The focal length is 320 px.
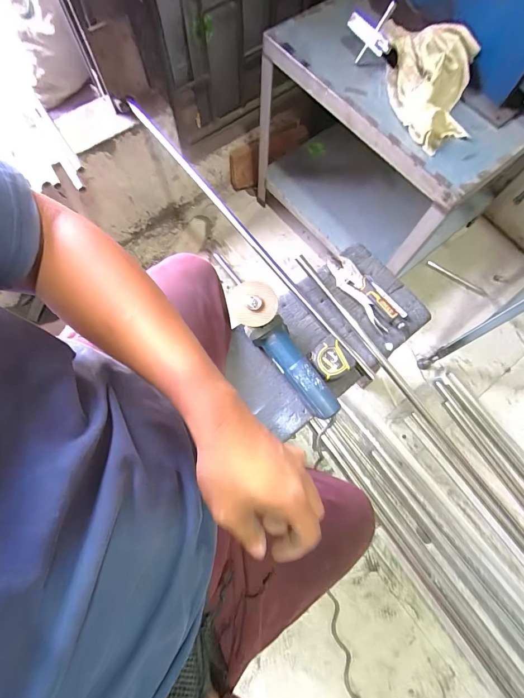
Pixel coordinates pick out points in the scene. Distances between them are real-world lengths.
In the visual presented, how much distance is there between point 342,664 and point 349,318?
895 mm

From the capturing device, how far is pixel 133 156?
911 millimetres

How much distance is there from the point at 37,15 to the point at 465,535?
72.09 inches

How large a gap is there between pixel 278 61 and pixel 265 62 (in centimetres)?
5.0

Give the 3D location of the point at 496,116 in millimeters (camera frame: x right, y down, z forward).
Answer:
(480, -477, 658)

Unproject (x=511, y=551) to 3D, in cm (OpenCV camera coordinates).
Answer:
(71.8, 58.3, 92.3)

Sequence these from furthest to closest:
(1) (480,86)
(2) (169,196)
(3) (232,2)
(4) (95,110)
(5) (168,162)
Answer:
(2) (169,196) → (5) (168,162) → (4) (95,110) → (3) (232,2) → (1) (480,86)

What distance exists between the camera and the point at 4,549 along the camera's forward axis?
0.17m

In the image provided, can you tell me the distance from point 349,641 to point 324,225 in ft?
4.07

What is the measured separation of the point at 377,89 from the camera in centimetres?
68.9

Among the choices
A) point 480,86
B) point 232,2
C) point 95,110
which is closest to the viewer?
point 480,86

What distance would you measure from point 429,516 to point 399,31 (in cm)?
120.7

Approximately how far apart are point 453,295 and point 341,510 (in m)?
0.92

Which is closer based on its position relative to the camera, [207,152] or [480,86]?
[480,86]

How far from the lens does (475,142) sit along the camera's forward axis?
2.089ft

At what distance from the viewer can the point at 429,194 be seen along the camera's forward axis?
0.64 m

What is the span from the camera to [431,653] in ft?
2.78

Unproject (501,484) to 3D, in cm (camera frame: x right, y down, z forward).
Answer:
(72.5, 41.2, 97.2)

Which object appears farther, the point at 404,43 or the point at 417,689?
the point at 417,689

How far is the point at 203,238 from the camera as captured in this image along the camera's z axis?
119.9 centimetres

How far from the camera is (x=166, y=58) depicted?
0.87m

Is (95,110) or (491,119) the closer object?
(491,119)

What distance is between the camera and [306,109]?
111.2 centimetres
